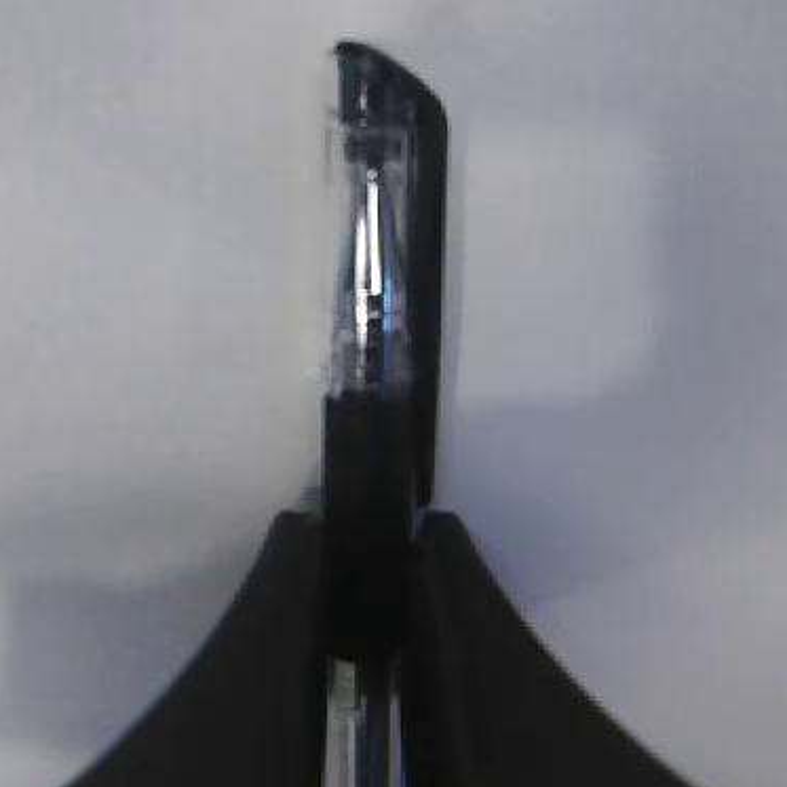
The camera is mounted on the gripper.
To aim straight at the pen at (378, 391), how far up or down in the gripper's own frame should the gripper travel, in mm?
Answer:
Just 21 millimetres up.
lateral delta fingertips to the pen at (378, 391)
Measure in mm.
Answer:
Looks like 2 millimetres to the right.
Estimate depth: the pen at (378, 391). Measure in mm.
Answer:
It's about 111 millimetres away.
